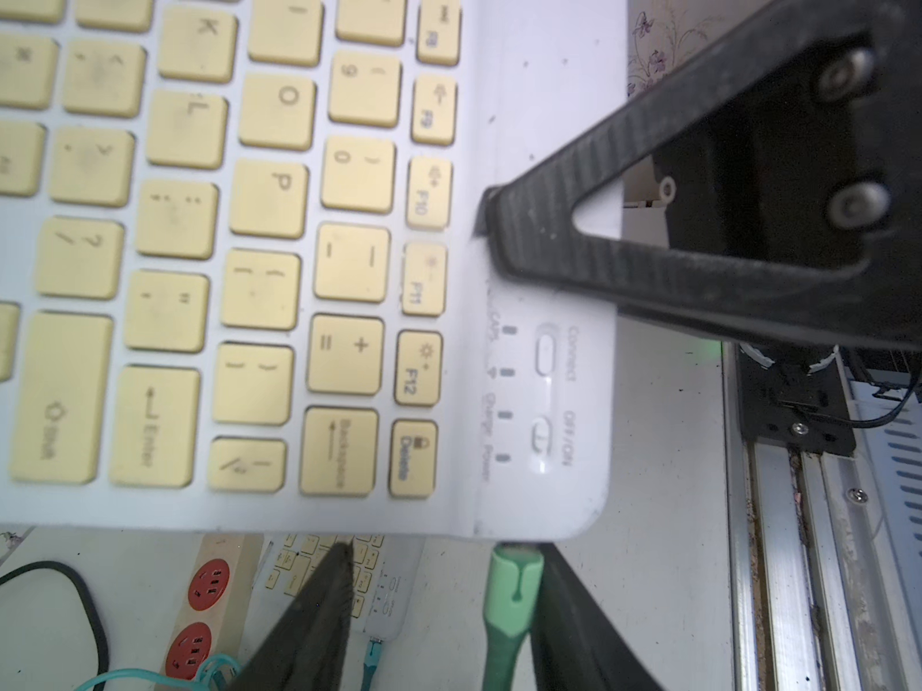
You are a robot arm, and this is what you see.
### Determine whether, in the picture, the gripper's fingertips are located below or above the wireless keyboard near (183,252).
below

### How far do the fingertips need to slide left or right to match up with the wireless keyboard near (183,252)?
4.9 centimetres left

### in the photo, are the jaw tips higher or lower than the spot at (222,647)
higher

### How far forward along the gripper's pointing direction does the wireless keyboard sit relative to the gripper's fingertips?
1.0 centimetres

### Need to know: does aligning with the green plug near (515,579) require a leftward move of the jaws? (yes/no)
no

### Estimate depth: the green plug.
7.5 centimetres

